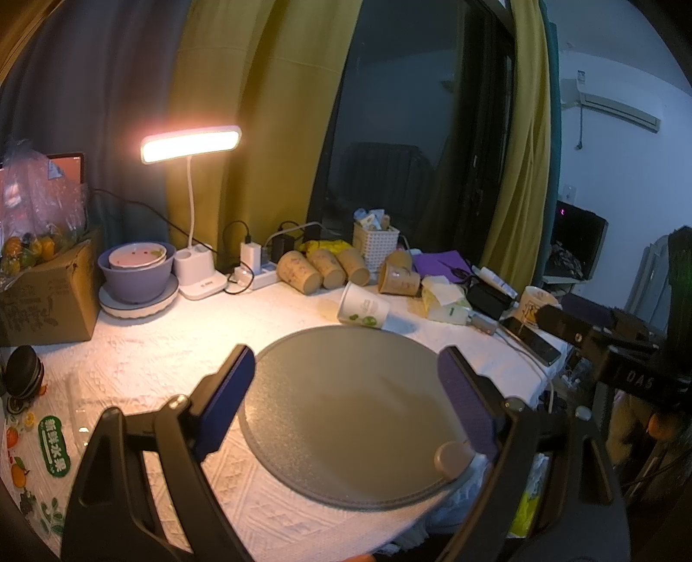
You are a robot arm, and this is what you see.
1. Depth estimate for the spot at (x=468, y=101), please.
39.4 in
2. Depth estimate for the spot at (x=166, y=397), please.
9.6 in
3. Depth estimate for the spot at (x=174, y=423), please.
2.4 in
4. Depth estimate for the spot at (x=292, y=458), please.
8.7 in
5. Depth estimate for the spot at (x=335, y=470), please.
8.5 in
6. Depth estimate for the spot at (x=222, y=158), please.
17.2 in
